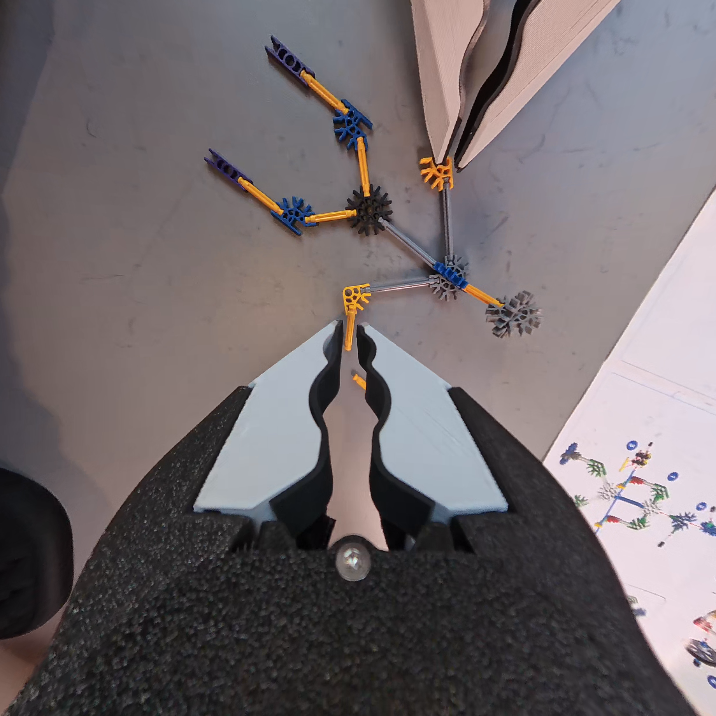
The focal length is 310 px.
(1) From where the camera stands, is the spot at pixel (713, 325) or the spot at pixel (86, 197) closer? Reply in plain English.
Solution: The spot at pixel (86, 197) is in front.
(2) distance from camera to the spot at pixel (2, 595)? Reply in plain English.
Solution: About 0.190 m from the camera.
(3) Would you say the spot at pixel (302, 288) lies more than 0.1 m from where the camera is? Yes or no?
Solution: yes
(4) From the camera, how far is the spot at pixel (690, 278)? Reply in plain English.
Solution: Around 0.170 m.
